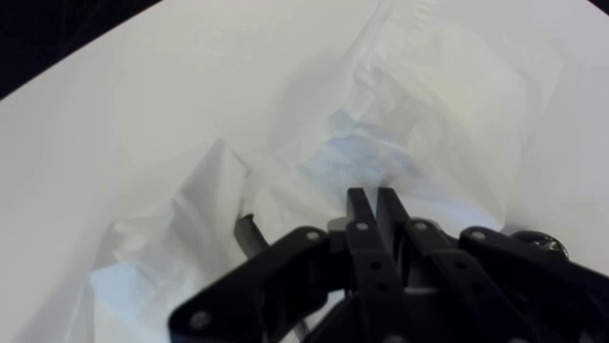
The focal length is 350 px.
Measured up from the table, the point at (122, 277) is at 4.9 centimetres.
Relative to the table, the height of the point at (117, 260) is 4.8 centimetres.
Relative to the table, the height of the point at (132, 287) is 5.0 centimetres.
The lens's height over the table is 19.3 centimetres.
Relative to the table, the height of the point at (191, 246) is 4.7 centimetres.
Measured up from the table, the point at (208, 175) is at 1.8 centimetres.
